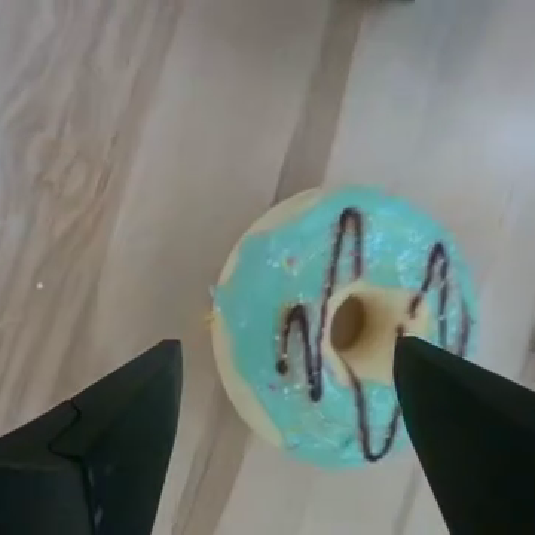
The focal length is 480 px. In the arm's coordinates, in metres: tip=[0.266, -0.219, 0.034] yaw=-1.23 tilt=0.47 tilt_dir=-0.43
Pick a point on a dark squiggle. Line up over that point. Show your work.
Dark squiggle: pixel (352, 220)
Where the gripper would land: (264, 342)
Gap right in the image ≈ 0.025 m
Gap up in the image ≈ 0.032 m
Image right, in the arm's axes = (cos(yaw), sin(yaw)) = (cos(-1.23), sin(-1.23)) = (0.334, -0.942)
Image up, in the arm's axes = (-sin(yaw), cos(yaw)) = (0.942, 0.334)
Move = gap right × image right + gap up × image up = 0.025 × (0.334, -0.942) + 0.032 × (0.942, 0.334) = (0.038, -0.013) m
Goal = tip + move = (0.266, -0.219) + (0.038, -0.013) = (0.304, -0.232) m
Distance to move = √(0.038² + (-0.013)²) = 0.040 m
Lined up already (within 0.02 m)? 0.040 ≥ 0.02, so no
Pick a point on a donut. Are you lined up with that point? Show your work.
Donut: pixel (345, 277)
Where the gripper would land: (264, 342)
Gap right in the image ≈ 0.023 m
Gap up in the image ≈ 0.017 m
Image right, in the arm's axes = (cos(yaw), sin(yaw)) = (cos(-1.23), sin(-1.23)) = (0.334, -0.942)
Image up, in the arm's axes = (-sin(yaw), cos(yaw)) = (0.942, 0.334)
Move = gap right × image right + gap up × image up = 0.023 × (0.334, -0.942) + 0.017 × (0.942, 0.334) = (0.024, -0.016) m
Goal = tip + move = (0.266, -0.219) + (0.024, -0.016) = (0.290, -0.235) m
Distance to move = √(0.024² + (-0.016)²) = 0.029 m
Lined up (within 0.02 m)? 0.029 ≥ 0.02, so no
